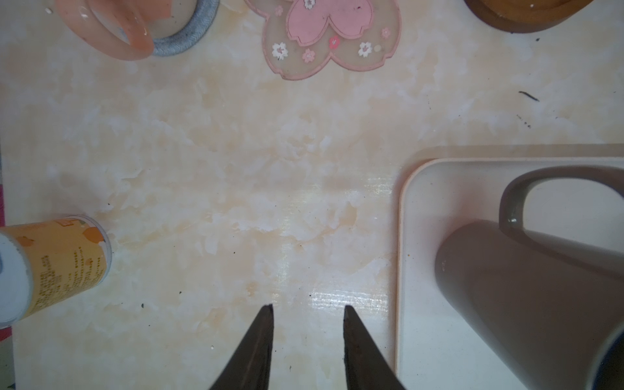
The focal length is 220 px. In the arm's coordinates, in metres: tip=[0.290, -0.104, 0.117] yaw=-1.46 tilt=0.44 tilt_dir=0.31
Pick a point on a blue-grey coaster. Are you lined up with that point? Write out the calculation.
Blue-grey coaster: at (170, 45)
Spot straight below the gripper: (318, 245)
Offset right in the picture ≈ -0.137 m
Offset up in the picture ≈ 0.172 m
Picture right, in the arm's axes = (cos(yaw), sin(yaw)) = (cos(-1.46), sin(-1.46)) = (0.111, -0.994)
Picture up, in the arm's axes = (-sin(yaw), cos(yaw)) = (0.994, 0.111)
Move = offset right × picture right + offset up × picture up = -0.137 × (0.111, -0.994) + 0.172 × (0.994, 0.111) = (0.156, 0.155) m
New position = tip + move = (0.290, -0.104) + (0.156, 0.155) = (0.446, 0.051) m
Distance to move = √(0.156² + 0.155²) = 0.220 m
Lined up (within 0.02 m)? 0.220 ≥ 0.02, so no
